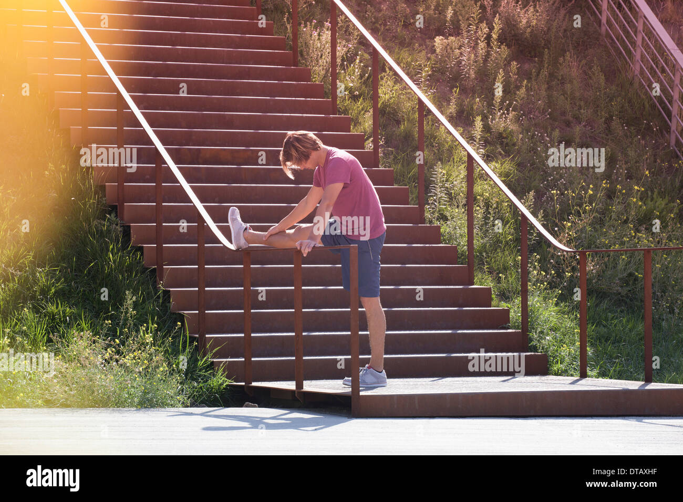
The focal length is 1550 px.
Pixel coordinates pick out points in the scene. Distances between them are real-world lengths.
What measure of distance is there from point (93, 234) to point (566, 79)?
30.4 feet

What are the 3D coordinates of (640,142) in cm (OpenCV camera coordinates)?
(357, -130, 1850)

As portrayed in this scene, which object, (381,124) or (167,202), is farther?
(381,124)

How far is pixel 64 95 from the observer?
1419 centimetres

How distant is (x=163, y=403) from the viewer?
917 cm

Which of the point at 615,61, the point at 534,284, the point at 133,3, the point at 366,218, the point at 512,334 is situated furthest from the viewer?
the point at 615,61

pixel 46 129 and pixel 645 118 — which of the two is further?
pixel 645 118

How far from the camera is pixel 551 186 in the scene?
17141 mm

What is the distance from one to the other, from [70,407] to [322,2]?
13.2 metres

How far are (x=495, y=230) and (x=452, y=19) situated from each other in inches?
270

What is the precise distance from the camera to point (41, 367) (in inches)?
390

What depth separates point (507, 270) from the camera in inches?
587

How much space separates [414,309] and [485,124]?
6.82m

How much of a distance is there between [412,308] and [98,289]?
2477 millimetres

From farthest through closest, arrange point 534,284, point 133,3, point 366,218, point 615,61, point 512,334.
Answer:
point 615,61, point 133,3, point 534,284, point 512,334, point 366,218

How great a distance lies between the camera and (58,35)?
16016 millimetres

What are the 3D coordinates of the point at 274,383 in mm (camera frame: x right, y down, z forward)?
(-443, 874, 10250)

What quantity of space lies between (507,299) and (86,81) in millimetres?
4317

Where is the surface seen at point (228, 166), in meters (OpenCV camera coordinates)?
(-1.03, -0.77, 14.11)

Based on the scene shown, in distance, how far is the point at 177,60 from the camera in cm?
1642

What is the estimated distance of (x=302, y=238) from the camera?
32.9 feet

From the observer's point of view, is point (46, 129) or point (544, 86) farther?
point (544, 86)

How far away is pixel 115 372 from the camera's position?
9289mm
